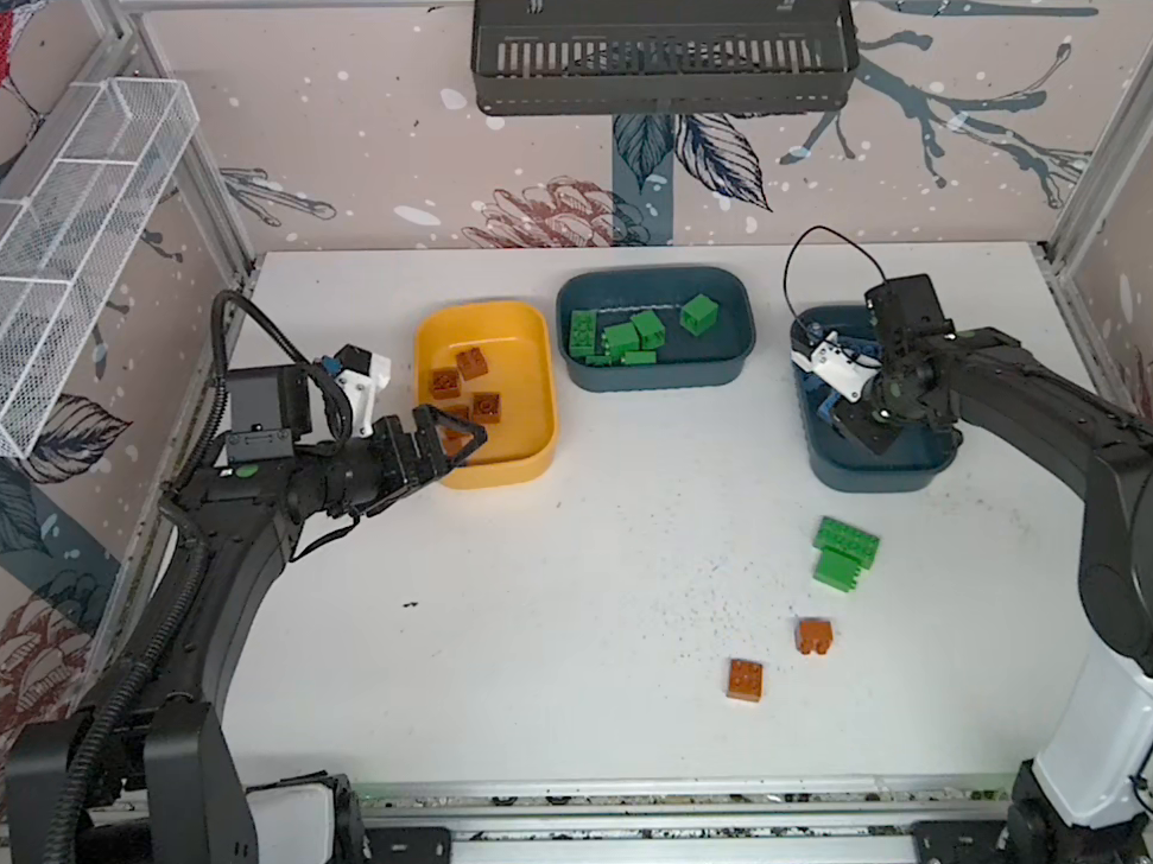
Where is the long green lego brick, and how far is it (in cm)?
(583, 322), 114.4 cm
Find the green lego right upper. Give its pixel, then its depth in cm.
(844, 539), 94.2 cm
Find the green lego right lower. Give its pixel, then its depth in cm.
(835, 570), 92.6 cm
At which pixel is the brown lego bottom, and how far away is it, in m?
(746, 679), 0.840 m
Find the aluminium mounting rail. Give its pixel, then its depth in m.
(697, 862), 0.761 m
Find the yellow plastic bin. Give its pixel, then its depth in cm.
(491, 363), 110.9 cm
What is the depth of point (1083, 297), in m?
1.263
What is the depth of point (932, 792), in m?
0.809
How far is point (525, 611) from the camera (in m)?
0.910
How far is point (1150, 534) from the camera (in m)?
0.510
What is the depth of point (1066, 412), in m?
0.596
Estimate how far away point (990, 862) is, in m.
0.742
